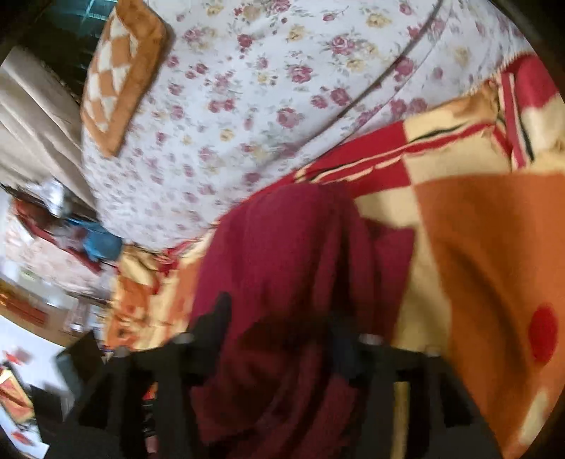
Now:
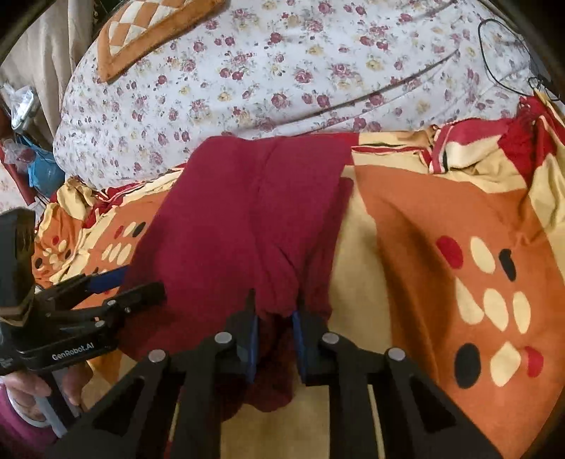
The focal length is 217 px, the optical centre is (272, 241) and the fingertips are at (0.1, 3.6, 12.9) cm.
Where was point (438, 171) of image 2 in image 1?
[522, 163]
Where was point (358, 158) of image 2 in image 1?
[415, 167]
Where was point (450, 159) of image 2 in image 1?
[534, 140]
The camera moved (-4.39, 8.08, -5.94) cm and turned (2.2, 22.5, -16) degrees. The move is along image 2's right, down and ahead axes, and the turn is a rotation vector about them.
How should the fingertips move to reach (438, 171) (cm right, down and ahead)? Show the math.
In image 1: (522, 163)
Lens distortion: too large to triangulate
Depth by eye ≈ 19.6 cm
Right of the camera ≈ 20.0 cm
Down from the camera ≈ -8.5 cm
From the fingertips = (right, down, depth) - fingertips = (20.0, -8.5, 19.6) - (0.1, 3.6, 12.9) = (19.9, -12.1, 6.7) cm
Is that point where the fingertips would close? no
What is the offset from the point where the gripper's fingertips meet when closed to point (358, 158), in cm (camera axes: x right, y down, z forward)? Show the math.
In image 1: (415, 167)
Lens distortion: too large to triangulate
Depth by eye ≈ 26.0 cm
Right of the camera ≈ 11.6 cm
Down from the camera ≈ -11.2 cm
From the fingertips = (right, down, depth) - fingertips = (11.6, -11.2, 26.0) - (0.1, 3.6, 12.9) = (11.5, -14.8, 13.1) cm
Is that point where the fingertips would close? no
